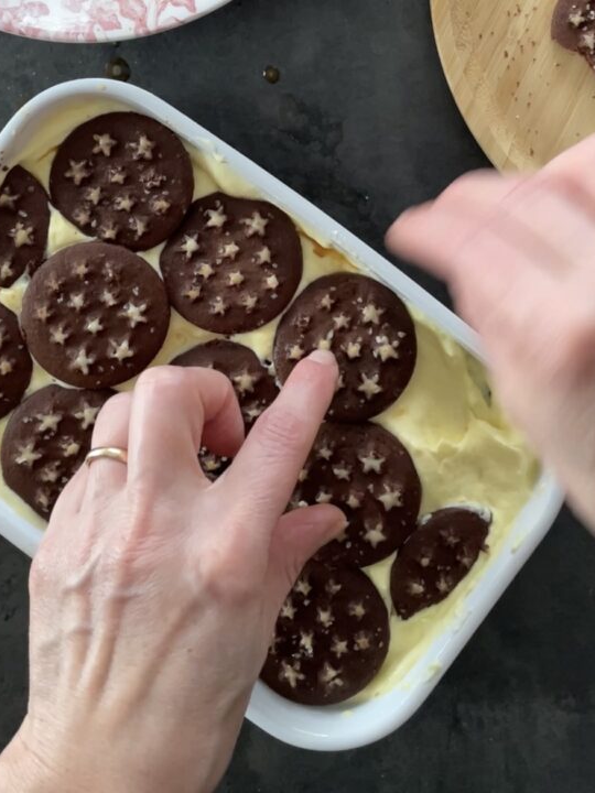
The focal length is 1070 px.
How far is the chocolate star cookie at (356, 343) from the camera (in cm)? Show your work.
Edge pixels: (344, 272), (344, 421)
Actual span ≈ 5.1 cm
Span in pixels = 421 - 272 = 149 px
Depth = focal length · actual span / span in pixels = 1070 · 5.1 / 149 = 36.6 cm
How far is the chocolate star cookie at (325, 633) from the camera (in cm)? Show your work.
Edge pixels: (353, 567), (311, 706)
Actual span ≈ 5.0 cm
Span in pixels = √((353 - 311)² + (706 - 567)²) = 145 px
Depth = focal length · actual span / span in pixels = 1070 · 5.0 / 145 = 36.9 cm
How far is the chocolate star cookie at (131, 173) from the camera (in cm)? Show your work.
Edge pixels: (49, 181), (194, 181)
Actual span ≈ 5.0 cm
Span in pixels = 194 - 49 = 145 px
Depth = focal length · actual span / span in pixels = 1070 · 5.0 / 145 = 36.9 cm
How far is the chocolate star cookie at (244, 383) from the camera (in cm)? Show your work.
Edge pixels: (176, 356), (252, 426)
Actual span ≈ 3.6 cm
Span in pixels = √((252 - 176)² + (426 - 356)²) = 103 px
Depth = focal length · actual span / span in pixels = 1070 · 3.6 / 103 = 37.4 cm
